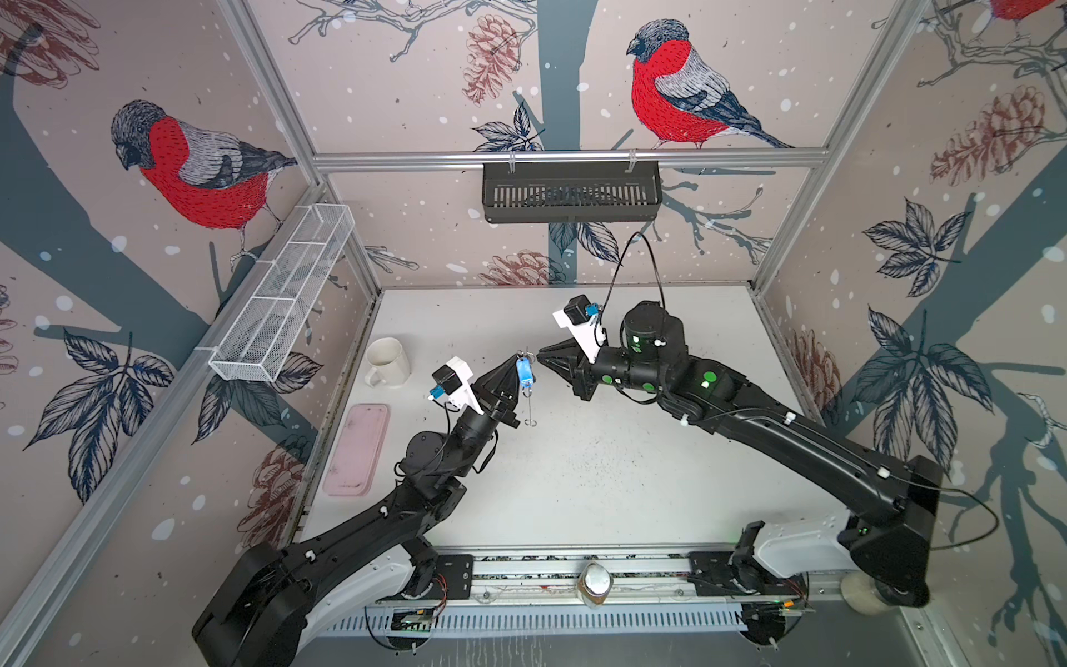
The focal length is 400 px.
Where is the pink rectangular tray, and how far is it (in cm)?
(355, 459), 88.9 cm
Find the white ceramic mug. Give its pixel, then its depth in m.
(385, 356), 1.009 m
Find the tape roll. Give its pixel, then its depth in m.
(859, 592), 0.687 m
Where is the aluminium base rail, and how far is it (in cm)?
(638, 575), 76.3 cm
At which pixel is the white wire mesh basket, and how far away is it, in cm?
(262, 337), 73.4 cm
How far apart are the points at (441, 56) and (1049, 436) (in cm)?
115.8
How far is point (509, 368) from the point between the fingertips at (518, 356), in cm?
2.7
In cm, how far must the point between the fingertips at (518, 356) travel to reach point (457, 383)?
12.1
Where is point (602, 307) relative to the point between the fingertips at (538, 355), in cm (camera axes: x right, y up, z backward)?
8.8, 7.4, 10.0
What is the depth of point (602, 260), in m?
1.245
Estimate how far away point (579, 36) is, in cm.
80.8
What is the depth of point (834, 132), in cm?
91.1
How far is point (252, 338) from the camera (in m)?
0.731
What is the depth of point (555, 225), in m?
1.146
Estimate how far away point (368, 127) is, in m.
0.932
